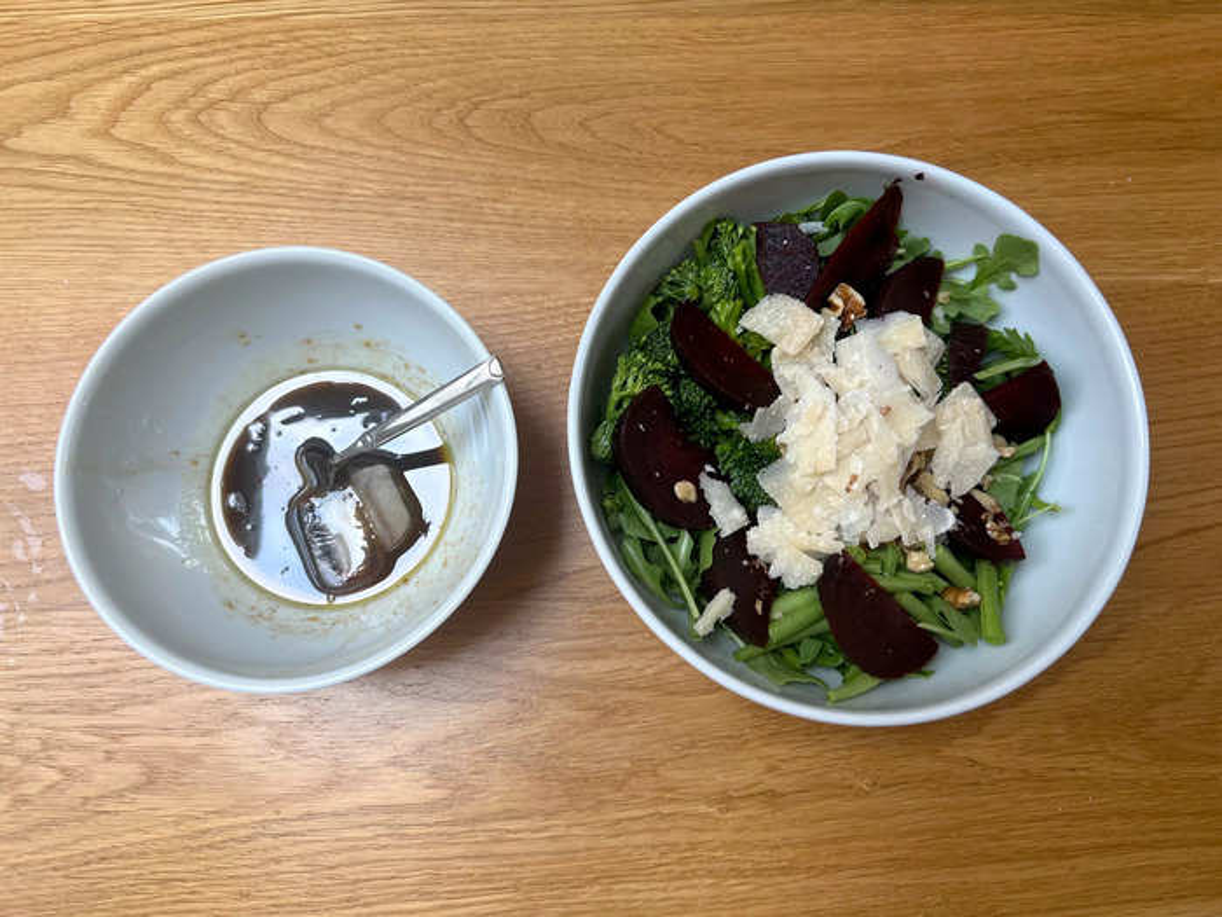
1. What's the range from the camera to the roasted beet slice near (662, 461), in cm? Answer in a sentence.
I'd estimate 43.9 cm.
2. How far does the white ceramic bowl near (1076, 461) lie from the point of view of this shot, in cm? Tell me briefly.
Close to 45.9 cm.
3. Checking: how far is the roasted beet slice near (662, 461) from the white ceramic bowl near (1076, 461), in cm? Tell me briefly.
roughly 15.3 cm
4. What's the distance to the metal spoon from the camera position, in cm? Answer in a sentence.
It's roughly 43.9 cm from the lens.
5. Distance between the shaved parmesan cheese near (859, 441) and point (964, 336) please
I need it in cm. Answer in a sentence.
My estimate is 6.6 cm.
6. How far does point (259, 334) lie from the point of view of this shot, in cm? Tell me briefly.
About 46.8 cm.
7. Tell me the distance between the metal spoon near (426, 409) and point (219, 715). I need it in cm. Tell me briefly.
roughly 15.2 cm
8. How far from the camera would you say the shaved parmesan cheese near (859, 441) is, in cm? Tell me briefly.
42.6 cm, roughly.
